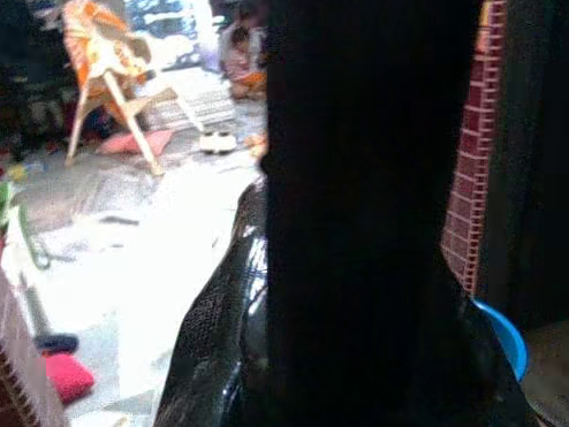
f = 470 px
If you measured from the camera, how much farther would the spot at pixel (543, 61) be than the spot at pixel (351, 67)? 0.832 m
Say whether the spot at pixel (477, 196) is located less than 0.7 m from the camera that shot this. nope
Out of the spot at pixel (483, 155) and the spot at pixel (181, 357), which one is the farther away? the spot at pixel (483, 155)
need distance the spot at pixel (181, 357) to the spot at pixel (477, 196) 0.998 m
